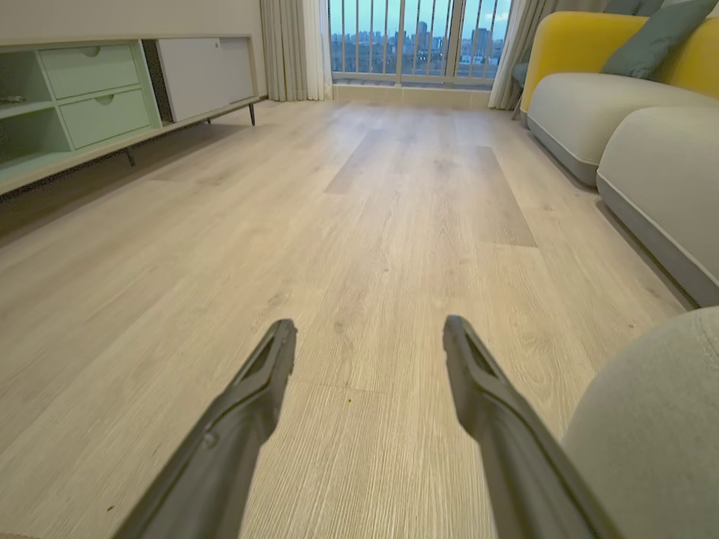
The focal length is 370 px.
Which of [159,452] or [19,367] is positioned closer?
[159,452]

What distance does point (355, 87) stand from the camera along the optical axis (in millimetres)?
3480

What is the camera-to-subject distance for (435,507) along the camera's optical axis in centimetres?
48.8

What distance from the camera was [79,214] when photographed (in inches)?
50.52

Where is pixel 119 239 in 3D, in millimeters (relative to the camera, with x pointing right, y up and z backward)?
(-722, 88, -1127)

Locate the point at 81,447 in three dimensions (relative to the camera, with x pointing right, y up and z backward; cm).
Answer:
(-42.0, -26.9, -55.9)

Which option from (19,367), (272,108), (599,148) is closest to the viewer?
(19,367)

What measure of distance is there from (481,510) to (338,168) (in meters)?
1.52

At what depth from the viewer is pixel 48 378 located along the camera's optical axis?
2.203 feet

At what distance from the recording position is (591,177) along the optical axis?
1.49 m

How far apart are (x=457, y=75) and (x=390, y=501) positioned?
378.9 centimetres

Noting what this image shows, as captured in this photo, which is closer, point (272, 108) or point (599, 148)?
point (599, 148)

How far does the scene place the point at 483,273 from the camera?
0.98 m

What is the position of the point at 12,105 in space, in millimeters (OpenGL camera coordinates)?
(-1012, 480, -1066)

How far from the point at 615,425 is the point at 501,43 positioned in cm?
383.8

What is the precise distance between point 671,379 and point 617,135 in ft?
4.31

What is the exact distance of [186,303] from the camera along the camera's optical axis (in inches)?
34.05

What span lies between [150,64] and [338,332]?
4.836 ft

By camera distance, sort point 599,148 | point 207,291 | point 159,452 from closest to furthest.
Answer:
point 159,452 → point 207,291 → point 599,148

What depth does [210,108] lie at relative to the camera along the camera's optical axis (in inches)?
75.90

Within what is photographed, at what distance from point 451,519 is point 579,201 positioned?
1.32m

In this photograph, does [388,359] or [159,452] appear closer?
[159,452]

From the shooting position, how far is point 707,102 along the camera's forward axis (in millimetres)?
1307
